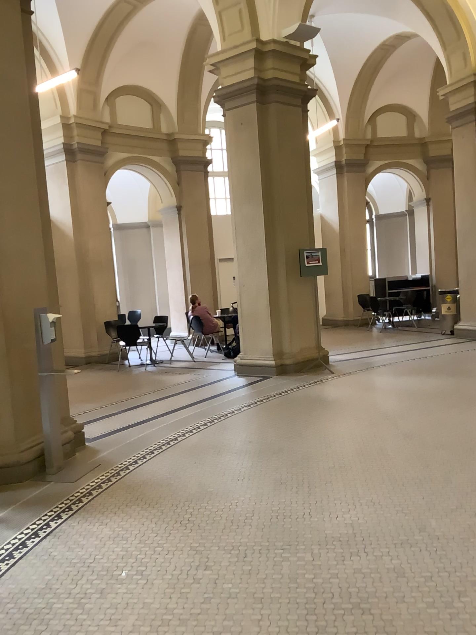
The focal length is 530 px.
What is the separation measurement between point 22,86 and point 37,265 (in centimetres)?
149

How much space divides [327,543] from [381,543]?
0.94 feet

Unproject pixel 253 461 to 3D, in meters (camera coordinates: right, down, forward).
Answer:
(0.11, 1.15, 4.17)

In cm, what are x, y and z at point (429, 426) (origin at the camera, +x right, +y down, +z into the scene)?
(168, 98, 466)

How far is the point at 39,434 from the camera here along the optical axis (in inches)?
169

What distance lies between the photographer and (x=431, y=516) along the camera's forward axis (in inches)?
120

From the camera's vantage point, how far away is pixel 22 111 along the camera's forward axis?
4363 mm

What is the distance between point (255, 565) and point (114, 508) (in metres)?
1.21

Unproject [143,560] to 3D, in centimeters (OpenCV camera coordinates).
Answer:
(-50, 130, 280)

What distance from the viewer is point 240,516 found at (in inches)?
128

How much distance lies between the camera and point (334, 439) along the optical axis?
452 cm

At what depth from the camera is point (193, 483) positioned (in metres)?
3.81

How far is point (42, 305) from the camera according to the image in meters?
4.43

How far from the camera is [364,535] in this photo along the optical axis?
2887 millimetres

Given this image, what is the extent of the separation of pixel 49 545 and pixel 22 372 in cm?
164

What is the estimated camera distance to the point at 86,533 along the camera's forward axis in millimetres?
3158

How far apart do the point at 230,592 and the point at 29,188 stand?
137 inches
